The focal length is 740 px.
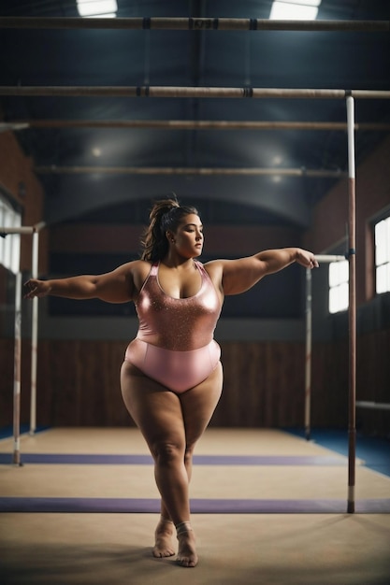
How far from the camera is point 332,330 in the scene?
1298 cm

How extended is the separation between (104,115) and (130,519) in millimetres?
8335

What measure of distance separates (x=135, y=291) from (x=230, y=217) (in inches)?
435

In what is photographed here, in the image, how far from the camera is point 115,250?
13609 millimetres

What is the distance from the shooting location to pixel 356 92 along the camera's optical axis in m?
4.18

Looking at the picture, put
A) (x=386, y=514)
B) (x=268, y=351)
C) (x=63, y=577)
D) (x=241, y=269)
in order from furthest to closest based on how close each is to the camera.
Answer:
(x=268, y=351) > (x=386, y=514) > (x=241, y=269) > (x=63, y=577)

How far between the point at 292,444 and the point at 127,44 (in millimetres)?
5414

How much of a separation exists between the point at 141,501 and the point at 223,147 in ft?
31.4

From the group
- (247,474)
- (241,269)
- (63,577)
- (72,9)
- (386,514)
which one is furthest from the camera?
(72,9)

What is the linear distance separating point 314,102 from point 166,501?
27.4 ft

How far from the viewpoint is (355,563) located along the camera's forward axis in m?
2.72

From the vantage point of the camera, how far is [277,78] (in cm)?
955

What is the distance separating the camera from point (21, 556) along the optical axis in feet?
9.14

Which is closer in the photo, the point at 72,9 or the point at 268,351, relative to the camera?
the point at 72,9

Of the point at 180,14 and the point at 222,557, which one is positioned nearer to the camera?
the point at 222,557

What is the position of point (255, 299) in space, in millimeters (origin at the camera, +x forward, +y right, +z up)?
(13562, 1121, -129)

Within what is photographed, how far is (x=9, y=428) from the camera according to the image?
1112 centimetres

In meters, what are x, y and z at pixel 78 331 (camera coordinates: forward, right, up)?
(13.34, -2.12, -0.70)

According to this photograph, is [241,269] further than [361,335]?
No

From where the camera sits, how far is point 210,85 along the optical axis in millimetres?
10617

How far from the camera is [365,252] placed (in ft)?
34.5

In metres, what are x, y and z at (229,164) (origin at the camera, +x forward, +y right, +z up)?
(13.69, 0.64, 2.38)

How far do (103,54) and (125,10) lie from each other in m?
0.74
